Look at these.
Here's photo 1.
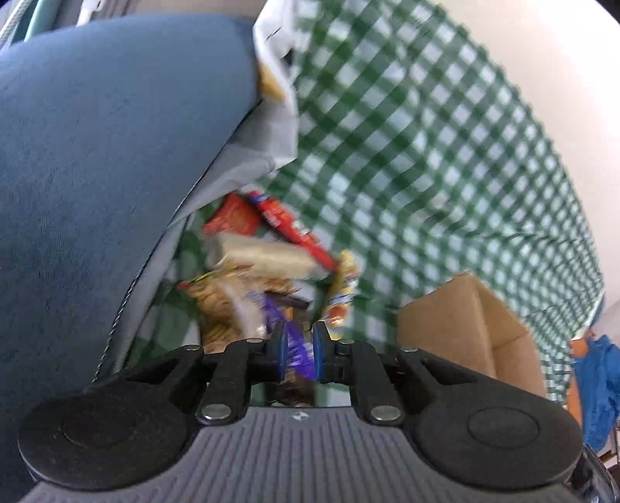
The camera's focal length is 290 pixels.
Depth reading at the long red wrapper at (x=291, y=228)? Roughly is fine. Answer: 34 cm
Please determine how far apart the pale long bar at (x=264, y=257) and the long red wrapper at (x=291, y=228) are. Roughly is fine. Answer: 7 cm
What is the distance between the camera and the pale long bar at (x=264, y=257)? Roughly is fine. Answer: 28 cm
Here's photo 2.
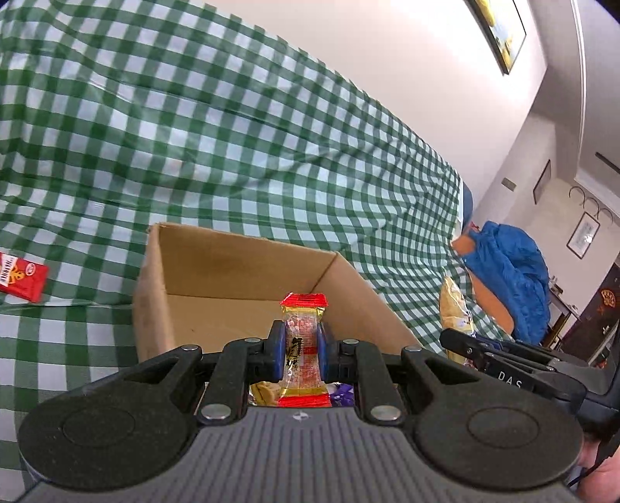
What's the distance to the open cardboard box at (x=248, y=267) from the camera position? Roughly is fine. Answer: 37 cm
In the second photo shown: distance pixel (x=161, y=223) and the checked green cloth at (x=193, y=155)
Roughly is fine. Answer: 27 cm
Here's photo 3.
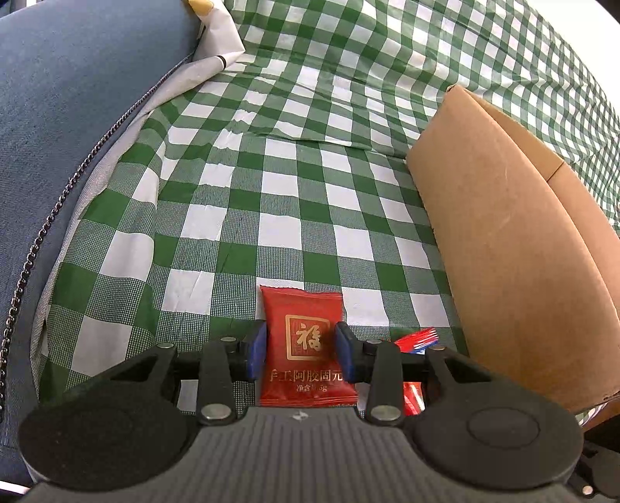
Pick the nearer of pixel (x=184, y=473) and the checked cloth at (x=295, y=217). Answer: pixel (x=184, y=473)
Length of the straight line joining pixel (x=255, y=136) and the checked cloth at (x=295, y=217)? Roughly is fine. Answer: 12 cm
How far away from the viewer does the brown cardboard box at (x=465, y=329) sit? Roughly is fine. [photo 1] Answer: 29 cm
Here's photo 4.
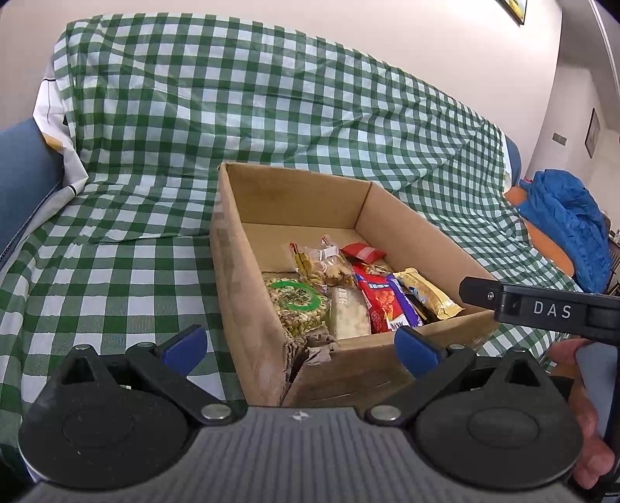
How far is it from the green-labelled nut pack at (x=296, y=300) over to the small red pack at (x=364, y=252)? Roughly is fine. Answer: 18 cm
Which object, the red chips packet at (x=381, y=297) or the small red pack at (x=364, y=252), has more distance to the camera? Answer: the small red pack
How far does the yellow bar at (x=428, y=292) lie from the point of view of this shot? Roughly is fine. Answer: 34 cm
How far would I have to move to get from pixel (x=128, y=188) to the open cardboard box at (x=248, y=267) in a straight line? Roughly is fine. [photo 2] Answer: 29 cm
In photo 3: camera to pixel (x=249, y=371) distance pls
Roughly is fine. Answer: 9 cm
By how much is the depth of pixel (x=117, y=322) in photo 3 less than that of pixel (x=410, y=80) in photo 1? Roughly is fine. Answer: 27 cm
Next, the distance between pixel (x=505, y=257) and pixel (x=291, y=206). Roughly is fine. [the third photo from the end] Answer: 98 cm
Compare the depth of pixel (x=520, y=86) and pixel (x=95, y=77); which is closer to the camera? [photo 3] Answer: pixel (x=95, y=77)
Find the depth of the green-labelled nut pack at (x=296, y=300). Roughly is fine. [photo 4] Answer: 30 cm
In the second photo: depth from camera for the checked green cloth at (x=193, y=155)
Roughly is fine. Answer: 49 cm
